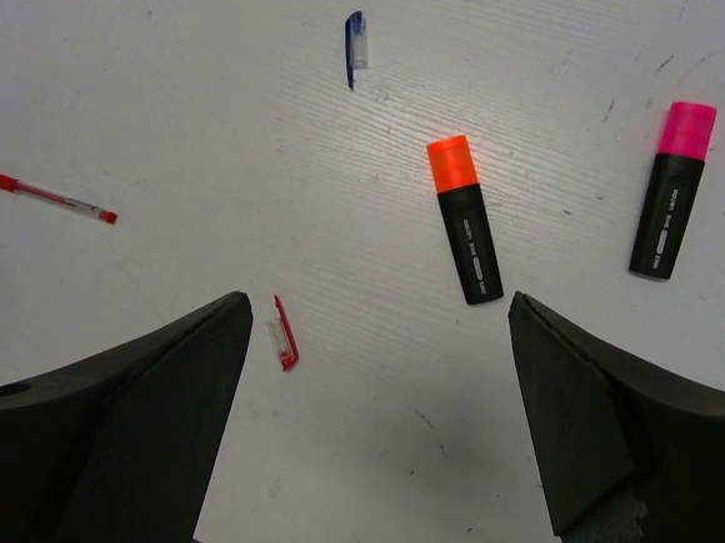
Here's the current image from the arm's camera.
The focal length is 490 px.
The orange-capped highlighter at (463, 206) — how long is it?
Approx. 104mm
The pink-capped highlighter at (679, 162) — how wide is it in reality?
Approx. 25mm
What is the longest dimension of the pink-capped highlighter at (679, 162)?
Approx. 104mm
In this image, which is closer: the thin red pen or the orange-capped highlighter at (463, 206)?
The orange-capped highlighter
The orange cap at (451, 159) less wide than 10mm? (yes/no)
No
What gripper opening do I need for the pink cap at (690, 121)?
Approx. 26mm
